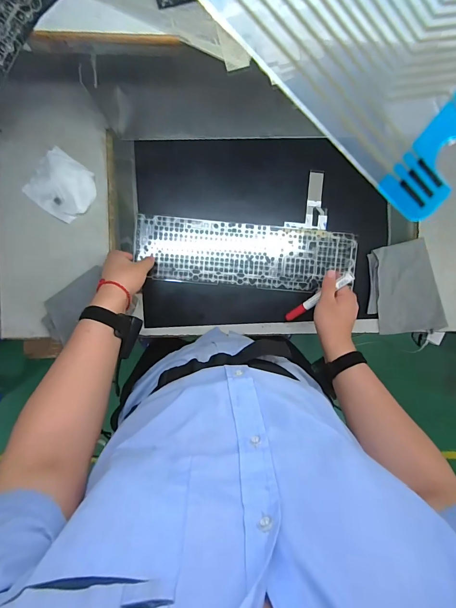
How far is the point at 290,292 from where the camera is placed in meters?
0.642

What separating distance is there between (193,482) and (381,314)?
1.754ft

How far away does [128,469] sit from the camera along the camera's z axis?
0.264m

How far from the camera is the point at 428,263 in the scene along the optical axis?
654 mm

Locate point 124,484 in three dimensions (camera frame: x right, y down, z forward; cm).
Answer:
(-7.8, 13.6, 24.5)

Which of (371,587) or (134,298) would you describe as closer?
(371,587)

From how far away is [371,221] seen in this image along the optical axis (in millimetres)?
654

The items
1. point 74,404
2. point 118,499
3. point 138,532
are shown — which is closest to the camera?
point 138,532

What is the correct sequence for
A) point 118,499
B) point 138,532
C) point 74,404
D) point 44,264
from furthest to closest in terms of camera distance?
point 44,264 > point 74,404 > point 118,499 > point 138,532

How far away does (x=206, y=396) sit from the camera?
13.86 inches

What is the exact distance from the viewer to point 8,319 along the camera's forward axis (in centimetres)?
60.9

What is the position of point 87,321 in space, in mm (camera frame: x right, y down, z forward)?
(-194, 24, 447)

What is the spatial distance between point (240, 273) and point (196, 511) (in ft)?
1.495

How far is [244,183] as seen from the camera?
0.616 metres

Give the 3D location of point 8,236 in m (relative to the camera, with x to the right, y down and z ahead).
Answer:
(-0.409, -0.125, 0.605)

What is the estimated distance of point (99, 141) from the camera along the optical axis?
61.6 centimetres

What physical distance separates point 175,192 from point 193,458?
1.599 feet

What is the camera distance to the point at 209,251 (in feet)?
2.056

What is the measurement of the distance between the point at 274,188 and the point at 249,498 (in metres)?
0.535

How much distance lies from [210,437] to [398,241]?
555mm

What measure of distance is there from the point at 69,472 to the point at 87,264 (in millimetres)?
380

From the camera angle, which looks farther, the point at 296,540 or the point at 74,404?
the point at 74,404

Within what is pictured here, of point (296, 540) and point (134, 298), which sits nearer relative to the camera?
point (296, 540)
